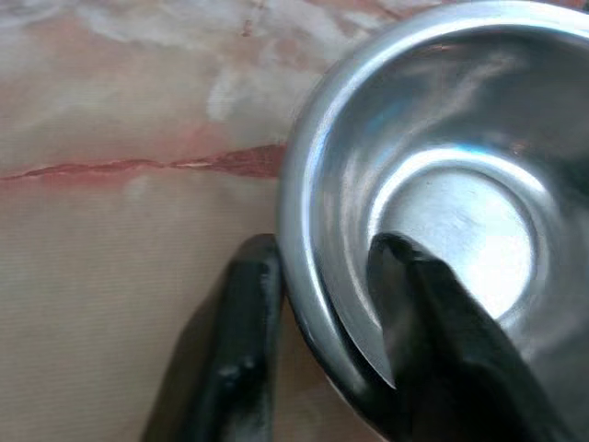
* **camera depth of point (225, 16):** 19.0 cm.
* **point (316, 235) distance from viewpoint:** 8.8 cm.
* **point (225, 16) to point (316, 235) straight line:** 15.3 cm.
* **depth of point (332, 309):** 8.1 cm.
* **closest between point (272, 17) and point (48, 183):** Point (48, 183).
